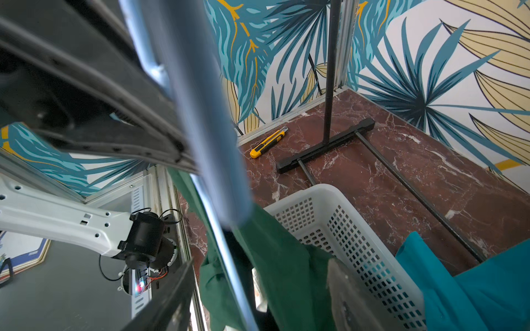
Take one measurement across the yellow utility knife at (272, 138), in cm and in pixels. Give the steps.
True span ≈ 15.7 cm
Edges: (250, 156), (287, 128)
Apparent span = √((287 - 250)² + (156 - 128)²) = 46 px
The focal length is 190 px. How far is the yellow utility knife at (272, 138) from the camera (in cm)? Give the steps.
Depth = focal length × true span / apparent span = 190 × 15.7 / 46 = 64.8 cm
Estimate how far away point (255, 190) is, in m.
0.523
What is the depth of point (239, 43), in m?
0.525
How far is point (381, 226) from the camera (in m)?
0.411
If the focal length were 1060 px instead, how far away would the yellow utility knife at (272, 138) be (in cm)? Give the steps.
Depth = focal length × true span / apparent span = 1060 × 15.7 / 46 = 361.8 cm
